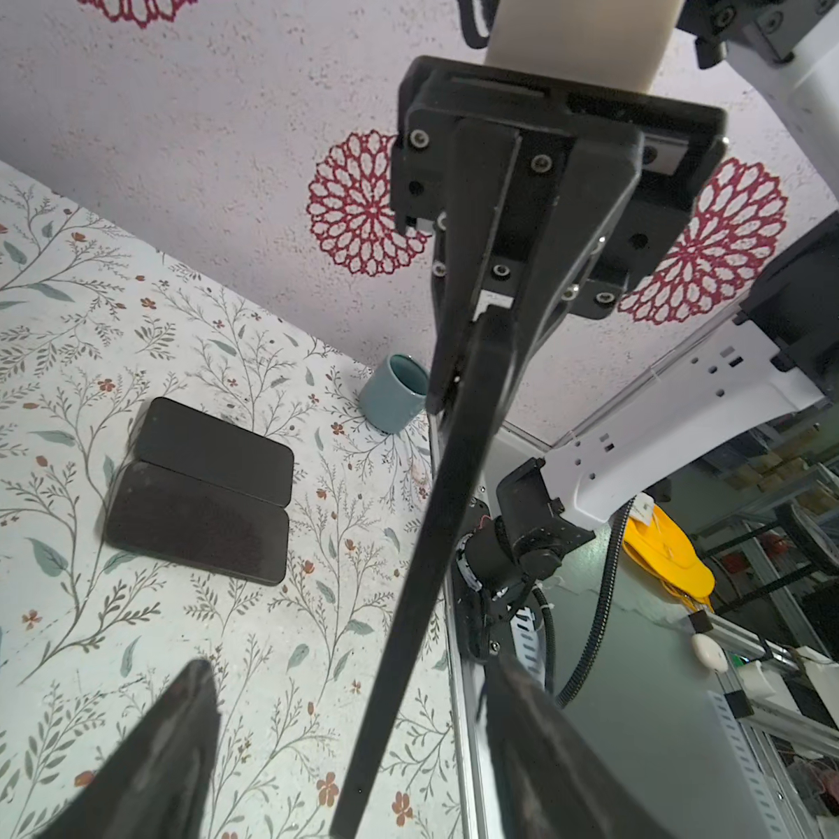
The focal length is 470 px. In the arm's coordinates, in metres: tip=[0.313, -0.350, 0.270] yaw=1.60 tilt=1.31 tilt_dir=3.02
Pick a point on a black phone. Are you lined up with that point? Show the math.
Black phone: at (182, 519)
Spot straight below the gripper: below the picture
Gap right in the picture ≈ -0.014 m
Gap up in the picture ≈ 0.190 m
Picture right, in the arm's axes = (cos(yaw), sin(yaw)) = (cos(1.60), sin(1.60)) = (-0.029, 1.000)
Picture up, in the arm's axes = (-sin(yaw), cos(yaw)) = (-1.000, -0.029)
Move = gap right * picture right + gap up * picture up = -0.014 * (-0.029, 1.000) + 0.190 * (-1.000, -0.029) = (-0.190, -0.020) m
New position = tip + move = (0.313, -0.350) + (-0.190, -0.020) = (0.123, -0.370) m
Distance to move = sqrt((-0.190)^2 + (-0.020)^2) = 0.191 m
Lined up (within 0.02 m)? 0.191 >= 0.02, so no
